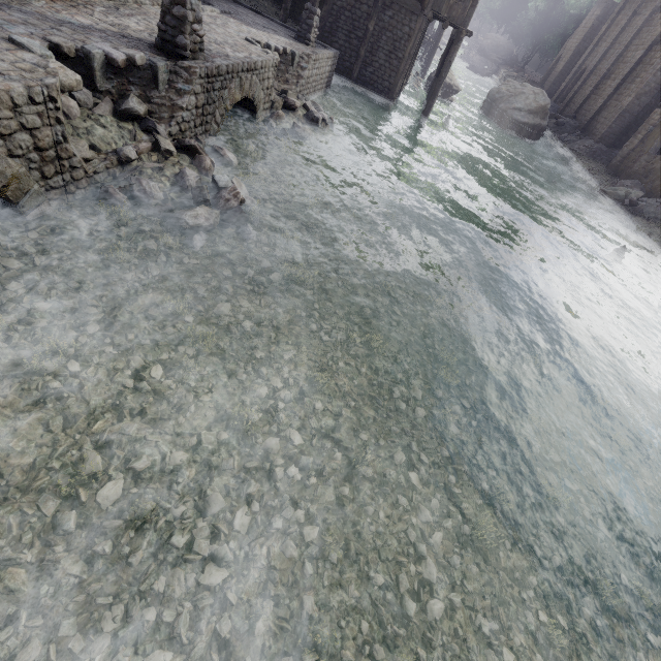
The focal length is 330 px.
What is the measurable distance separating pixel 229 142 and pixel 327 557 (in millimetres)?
9921

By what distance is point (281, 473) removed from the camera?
421 cm

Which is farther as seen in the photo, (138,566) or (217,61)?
(217,61)

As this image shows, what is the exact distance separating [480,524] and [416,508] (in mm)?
1023

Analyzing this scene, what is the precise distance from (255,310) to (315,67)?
1323cm

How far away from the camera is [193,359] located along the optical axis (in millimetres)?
4637

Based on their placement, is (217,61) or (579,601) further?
(217,61)

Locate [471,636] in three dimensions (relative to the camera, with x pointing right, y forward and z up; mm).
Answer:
(1653, 3875, -3590)

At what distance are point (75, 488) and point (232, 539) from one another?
1655 millimetres

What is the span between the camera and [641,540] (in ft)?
18.8

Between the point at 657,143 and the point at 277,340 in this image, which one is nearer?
the point at 277,340

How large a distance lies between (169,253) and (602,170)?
3625 centimetres

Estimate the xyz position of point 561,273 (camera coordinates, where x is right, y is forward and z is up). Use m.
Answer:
(9.07, 12.98, 2.25)

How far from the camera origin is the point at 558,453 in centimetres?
632

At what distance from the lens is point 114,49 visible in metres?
6.31

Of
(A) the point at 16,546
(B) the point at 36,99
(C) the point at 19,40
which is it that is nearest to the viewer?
(A) the point at 16,546

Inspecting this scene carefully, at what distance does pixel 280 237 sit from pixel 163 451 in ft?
16.7

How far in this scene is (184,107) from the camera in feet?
23.6

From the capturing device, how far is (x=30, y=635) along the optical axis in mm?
2656

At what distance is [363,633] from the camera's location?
351 centimetres

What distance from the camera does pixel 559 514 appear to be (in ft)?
17.9

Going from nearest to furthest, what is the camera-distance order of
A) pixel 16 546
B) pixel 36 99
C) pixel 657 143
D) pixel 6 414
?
1. pixel 16 546
2. pixel 6 414
3. pixel 36 99
4. pixel 657 143

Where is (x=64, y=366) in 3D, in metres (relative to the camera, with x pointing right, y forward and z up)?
(-3.21, 3.98, -0.43)
